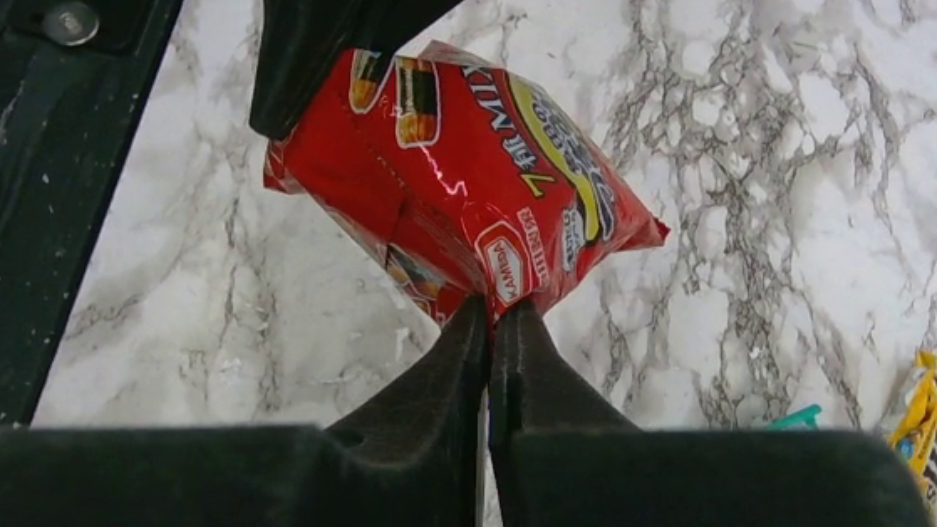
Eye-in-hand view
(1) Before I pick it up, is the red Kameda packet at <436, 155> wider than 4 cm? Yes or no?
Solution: Yes.
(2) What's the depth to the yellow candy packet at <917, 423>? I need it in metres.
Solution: 0.398 m.
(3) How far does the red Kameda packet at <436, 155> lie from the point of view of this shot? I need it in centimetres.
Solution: 13.9 cm.
